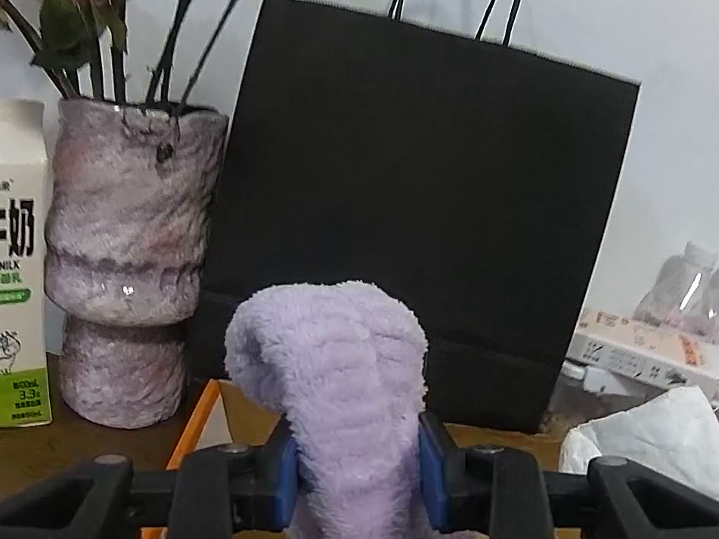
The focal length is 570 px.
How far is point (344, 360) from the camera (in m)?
0.129
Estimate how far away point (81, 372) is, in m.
0.381
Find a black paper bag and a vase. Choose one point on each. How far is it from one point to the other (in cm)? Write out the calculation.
Black paper bag: pixel (438, 168), depth: about 34.4 cm
Vase: pixel (136, 175), depth: about 32.7 cm
Difference in the image plane: about 18.8 cm
Depth difference = 34.4 - 32.7 = 1.7 cm
Distance = sqrt(difference in the image plane^2 + depth difference^2) = sqrt(18.8^2 + 1.7^2) = 18.9 cm
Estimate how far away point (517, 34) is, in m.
0.420
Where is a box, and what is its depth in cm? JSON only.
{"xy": [631, 348], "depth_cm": 37.1}
